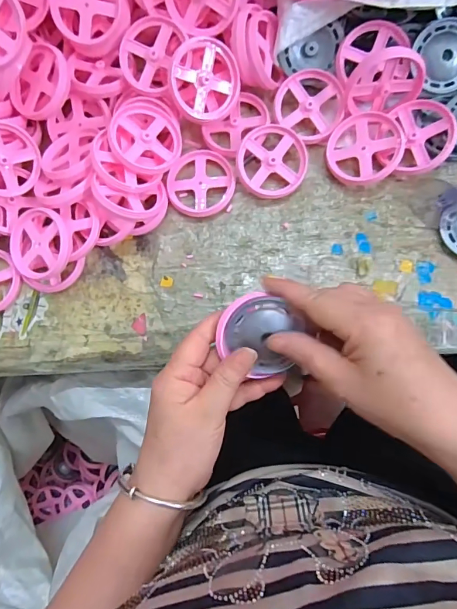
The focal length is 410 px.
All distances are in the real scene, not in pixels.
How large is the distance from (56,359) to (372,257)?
0.304 m

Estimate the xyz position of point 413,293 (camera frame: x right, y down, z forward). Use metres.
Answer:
(0.160, -0.009, 0.364)

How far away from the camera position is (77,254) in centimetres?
37.1

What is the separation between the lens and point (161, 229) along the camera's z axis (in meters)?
0.392

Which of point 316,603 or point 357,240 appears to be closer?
point 316,603

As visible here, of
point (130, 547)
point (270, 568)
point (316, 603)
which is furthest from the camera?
point (130, 547)

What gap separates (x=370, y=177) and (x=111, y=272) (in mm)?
254

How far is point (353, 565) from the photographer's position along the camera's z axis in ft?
0.690

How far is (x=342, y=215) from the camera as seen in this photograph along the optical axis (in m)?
0.381

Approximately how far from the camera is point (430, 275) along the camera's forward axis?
1.198 ft

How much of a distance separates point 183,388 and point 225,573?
0.111 metres

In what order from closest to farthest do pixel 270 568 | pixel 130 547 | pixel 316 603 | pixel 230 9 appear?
pixel 316 603 < pixel 270 568 < pixel 130 547 < pixel 230 9

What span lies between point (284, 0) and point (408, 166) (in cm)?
18.6

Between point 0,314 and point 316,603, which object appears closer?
point 316,603

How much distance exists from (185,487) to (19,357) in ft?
0.700

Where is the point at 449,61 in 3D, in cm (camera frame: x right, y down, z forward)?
(19.4, -21.4, 37.3)

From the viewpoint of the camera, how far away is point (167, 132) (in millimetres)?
383

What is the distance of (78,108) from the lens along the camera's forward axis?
1.312 feet

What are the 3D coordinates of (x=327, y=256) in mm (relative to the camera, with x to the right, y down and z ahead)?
(89, -44, 374)

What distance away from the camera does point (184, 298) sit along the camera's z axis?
37.8cm

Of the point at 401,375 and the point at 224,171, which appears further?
the point at 224,171

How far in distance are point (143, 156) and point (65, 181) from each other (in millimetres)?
77

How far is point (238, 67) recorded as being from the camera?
37.4 cm
